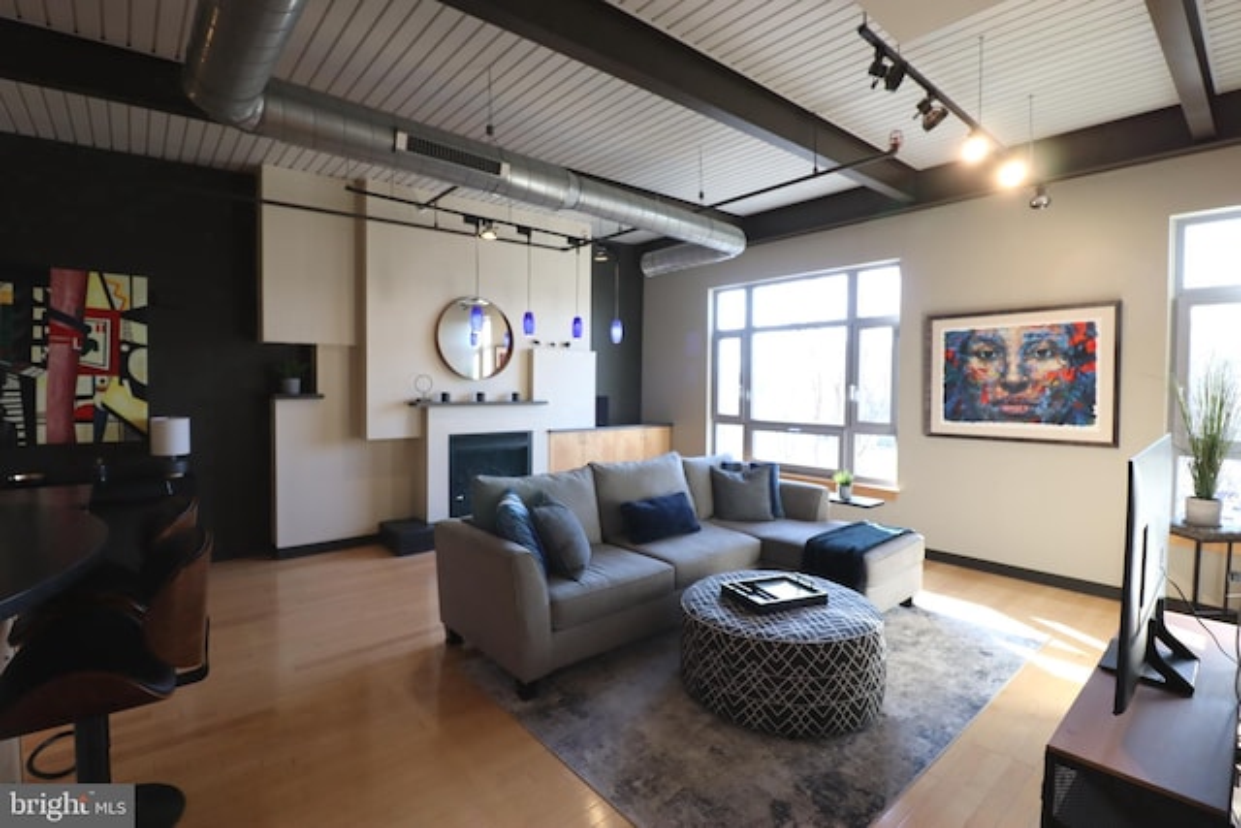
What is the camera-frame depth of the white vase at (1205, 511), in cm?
363.9
